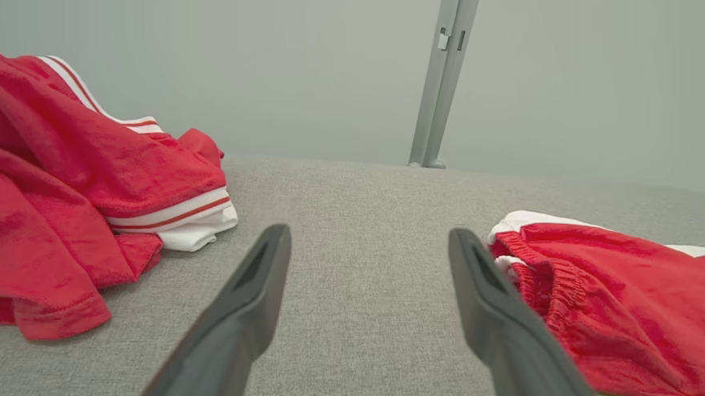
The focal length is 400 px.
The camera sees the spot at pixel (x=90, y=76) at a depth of 65.8 cm.
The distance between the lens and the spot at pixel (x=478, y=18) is 69.8 cm.
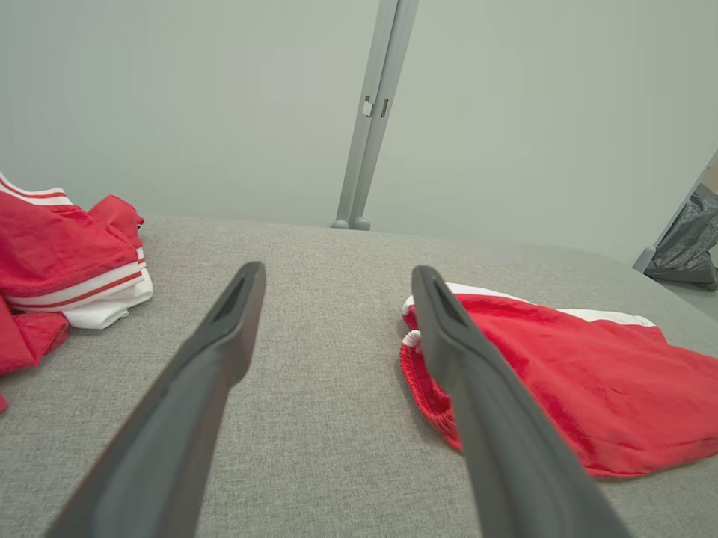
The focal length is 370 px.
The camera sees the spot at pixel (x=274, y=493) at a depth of 18.8 cm.
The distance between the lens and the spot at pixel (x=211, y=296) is 29.2 cm.
